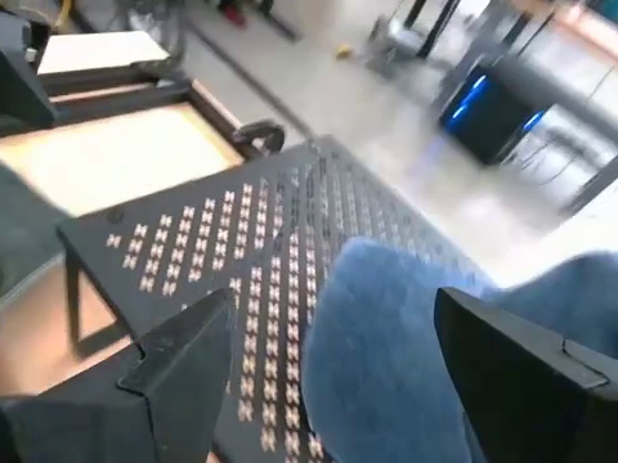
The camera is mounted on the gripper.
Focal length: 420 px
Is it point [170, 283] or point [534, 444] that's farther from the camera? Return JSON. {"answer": "point [170, 283]"}
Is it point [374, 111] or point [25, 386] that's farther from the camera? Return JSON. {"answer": "point [374, 111]"}
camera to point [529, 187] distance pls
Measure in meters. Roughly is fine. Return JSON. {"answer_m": 2.8}
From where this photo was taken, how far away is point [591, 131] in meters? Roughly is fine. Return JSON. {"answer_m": 2.5}
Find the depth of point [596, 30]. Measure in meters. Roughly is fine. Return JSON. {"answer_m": 2.5}
